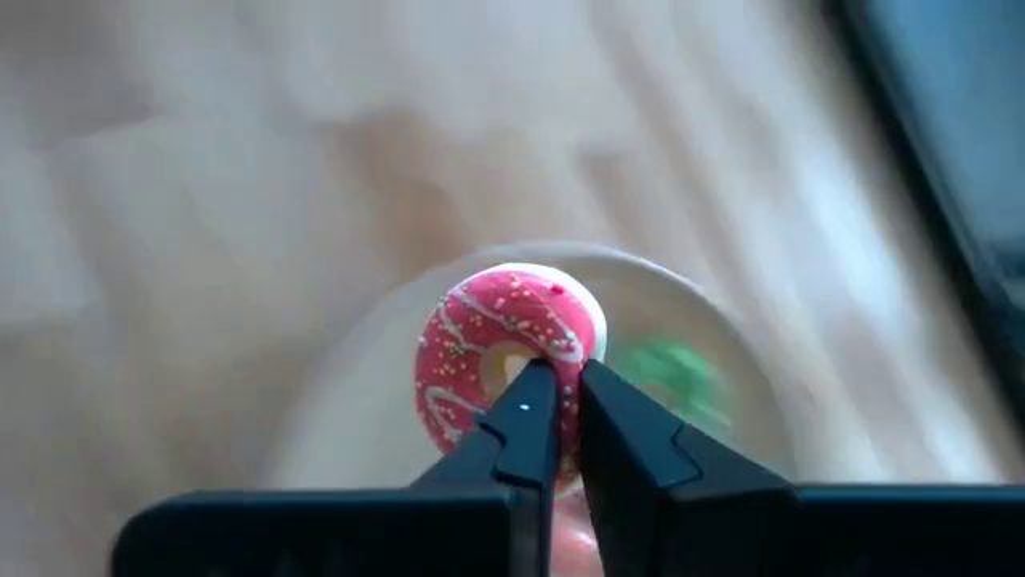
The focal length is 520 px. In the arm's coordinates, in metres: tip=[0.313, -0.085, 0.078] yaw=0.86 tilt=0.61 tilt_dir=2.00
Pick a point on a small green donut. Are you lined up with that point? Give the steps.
Small green donut: at (676, 372)
Where the gripper would land if lowered straight down: (483, 382)
Error right in the picture ≈ 0.073 m
Error up in the picture ≈ 0.003 m
Picture right, in the arm's axes = (cos(yaw), sin(yaw)) = (cos(0.86), sin(0.86)) = (0.652, 0.758)
Picture up, in the arm's axes = (-sin(yaw), cos(yaw)) = (-0.758, 0.652)
Move = error right × picture right + error up × picture up = 0.073 × (0.652, 0.758) + 0.003 × (-0.758, 0.652) = (0.045, 0.057) m
Goal = tip + move = (0.313, -0.085) + (0.045, 0.057) = (0.358, -0.028) m
Distance to move = √(0.045² + 0.057²) = 0.073 m
Lined up (within 0.02 m)? 0.073 ≥ 0.02, so no
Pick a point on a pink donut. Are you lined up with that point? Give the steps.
Pink donut: at (487, 347)
Where the gripper would land if lowered straight down: (483, 382)
Error right in the picture ≈ -0.019 m
Error up in the picture ≈ 0.005 m
Picture right, in the arm's axes = (cos(yaw), sin(yaw)) = (cos(0.86), sin(0.86)) = (0.652, 0.758)
Picture up, in the arm's axes = (-sin(yaw), cos(yaw)) = (-0.758, 0.652)
Move = error right × picture right + error up × picture up = -0.019 × (0.652, 0.758) + 0.005 × (-0.758, 0.652) = (-0.016, -0.011) m
Goal = tip + move = (0.313, -0.085) + (-0.016, -0.011) = (0.297, -0.096) m
Distance to move = √((-0.016)² + (-0.011)²) = 0.019 m
Lined up (within 0.02 m)? 0.019 < 0.02, so yes
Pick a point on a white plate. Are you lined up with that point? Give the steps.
White plate: at (346, 420)
Where the gripper would land if lowered straight down: (483, 382)
Error right in the picture ≈ -0.049 m
Error up in the picture ≈ -0.014 m
Picture right, in the arm's axes = (cos(yaw), sin(yaw)) = (cos(0.86), sin(0.86)) = (0.652, 0.758)
Picture up, in the arm's axes = (-sin(yaw), cos(yaw)) = (-0.758, 0.652)
Move = error right × picture right + error up × picture up = -0.049 × (0.652, 0.758) + (-0.014) × (-0.758, 0.652) = (-0.021, -0.046) m
Goal = tip + move = (0.313, -0.085) + (-0.021, -0.046) = (0.292, -0.131) m
Distance to move = √((-0.021)² + (-0.046)²) = 0.051 m
Lined up (within 0.02 m)? 0.051 ≥ 0.02, so no
